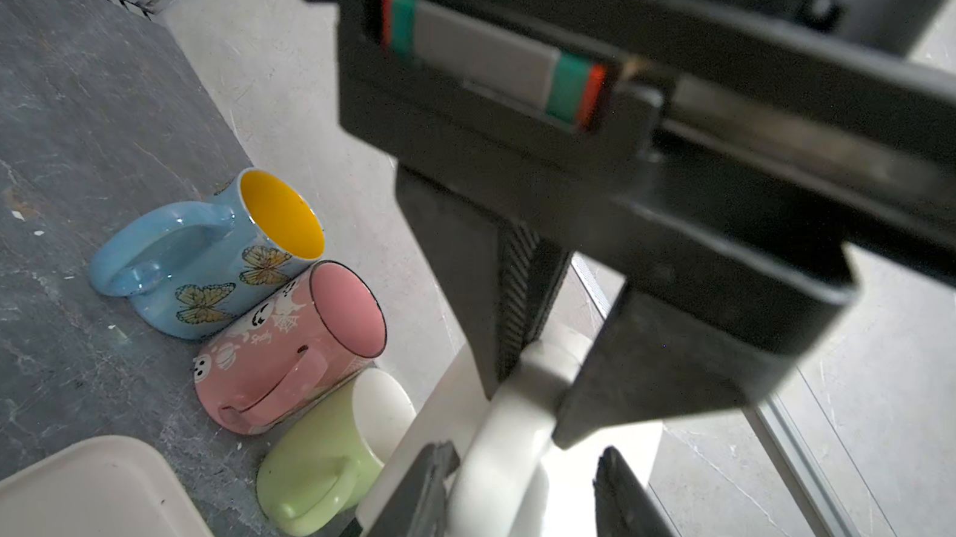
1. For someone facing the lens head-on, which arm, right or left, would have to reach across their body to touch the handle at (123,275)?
left
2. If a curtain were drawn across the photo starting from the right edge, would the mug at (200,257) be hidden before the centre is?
no
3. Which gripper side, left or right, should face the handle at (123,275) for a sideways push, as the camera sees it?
left
